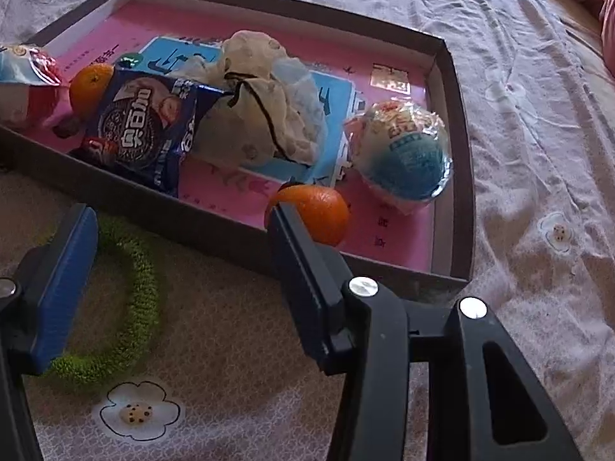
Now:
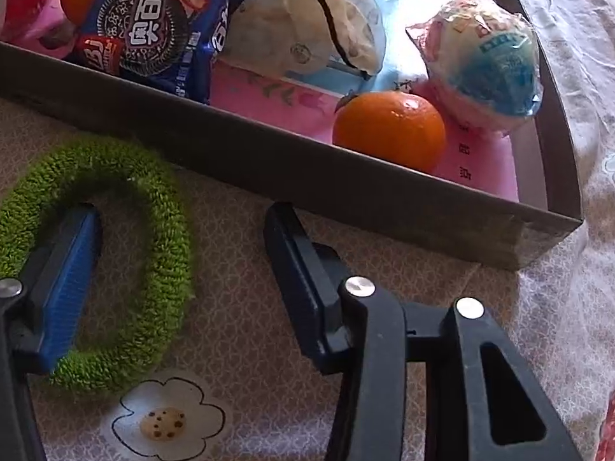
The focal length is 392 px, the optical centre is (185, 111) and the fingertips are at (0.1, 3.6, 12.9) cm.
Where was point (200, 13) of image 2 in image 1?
[173, 125]
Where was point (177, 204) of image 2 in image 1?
[149, 261]
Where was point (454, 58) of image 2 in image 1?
[369, 154]
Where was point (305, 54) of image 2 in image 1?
[253, 152]
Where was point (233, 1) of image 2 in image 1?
[199, 113]
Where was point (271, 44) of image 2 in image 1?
[231, 141]
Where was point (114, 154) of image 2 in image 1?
[108, 226]
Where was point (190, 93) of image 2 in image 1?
[164, 184]
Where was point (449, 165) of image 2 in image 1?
[366, 236]
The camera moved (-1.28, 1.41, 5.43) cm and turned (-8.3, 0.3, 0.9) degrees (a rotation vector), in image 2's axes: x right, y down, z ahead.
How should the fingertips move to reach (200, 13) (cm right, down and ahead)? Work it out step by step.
Same point in image 1: (173, 125)
Lens distortion: small
Without the rotation = (173, 125) rotated by (8.3, -0.3, -0.9) degrees = (171, 68)
Shift in y = 68 - 13 = 55 px
Pixels from centre = 68 - 111 = -43 px
Depth = (focal length · move down - pixels from centre · move ahead) / shift = (392 · 1.41 - (-43) · 5.43) / 55 = (552.72 - (-233.49)) / 55 = 786.21 / 55 = 14.3 cm
Right of the camera = (x - centre x) · depth / focal length = (200 - 185) · 14.3 / 392 = 0.5 cm
Down from the camera = (y - centre y) · depth / focal length = (13 - 111) · 14.3 / 392 = -3.6 cm
From the fingertips = (right, down, depth) - fingertips = (0.5, -3.6, 14.3) - (0.1, 3.6, 12.9) = (0.4, -7.2, 1.4) cm
Between the fingers? no
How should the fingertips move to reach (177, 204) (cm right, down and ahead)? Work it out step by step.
Same point in image 1: (149, 261)
Lens distortion: small
Without the rotation = (149, 261) rotated by (8.3, -0.3, -0.9) degrees = (150, 199)
Shift in x = 150 - 177 = -27 px
Pixels from centre = 150 - 185 = -35 px
Depth = (focal length · move right - pixels from centre · move ahead) / shift = (392 · (-1.28) - (-35) · 5.43) / (-27) = (-501.76 - (-190.05)) / (-27) = -311.71 / (-27) = 11.5 cm
Right of the camera = (x - centre x) · depth / focal length = (177 - 185) · 11.5 / 392 = -0.2 cm
Down from the camera = (y - centre y) · depth / focal length = (204 - 111) · 11.5 / 392 = 2.7 cm
From the fingertips = (right, down, depth) - fingertips = (-0.2, 2.7, 11.5) - (0.1, 3.6, 12.9) = (-0.3, -0.9, -1.4) cm
Between the fingers? maybe
